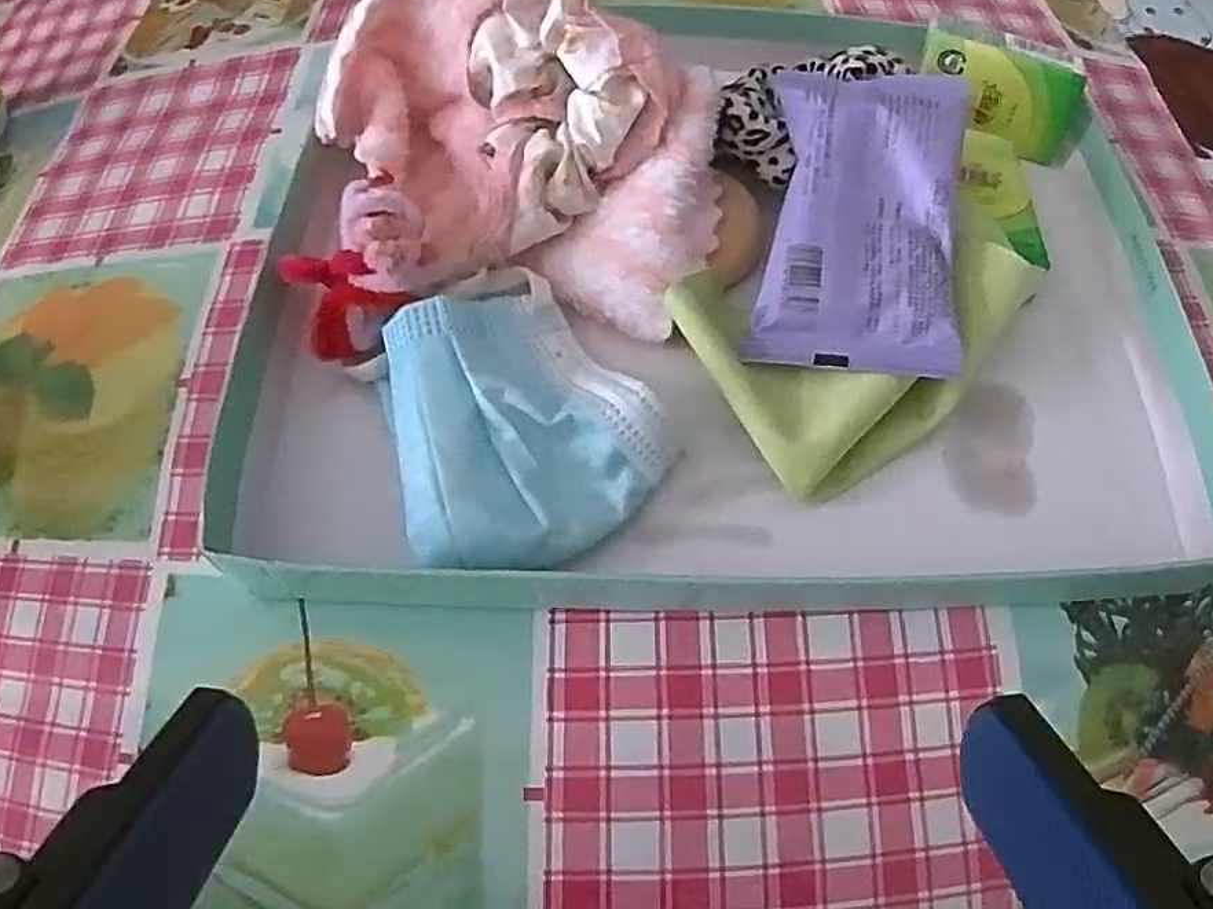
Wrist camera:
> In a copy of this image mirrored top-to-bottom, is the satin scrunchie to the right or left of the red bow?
right
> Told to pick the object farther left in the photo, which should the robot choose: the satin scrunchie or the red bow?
the red bow
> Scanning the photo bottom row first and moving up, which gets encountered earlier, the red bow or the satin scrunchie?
the red bow
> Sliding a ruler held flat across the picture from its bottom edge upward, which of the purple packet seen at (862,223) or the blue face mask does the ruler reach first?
the blue face mask
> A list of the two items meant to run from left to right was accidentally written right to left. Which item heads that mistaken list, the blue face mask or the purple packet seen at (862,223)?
the purple packet
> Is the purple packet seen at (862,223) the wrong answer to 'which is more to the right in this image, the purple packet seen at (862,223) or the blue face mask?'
no
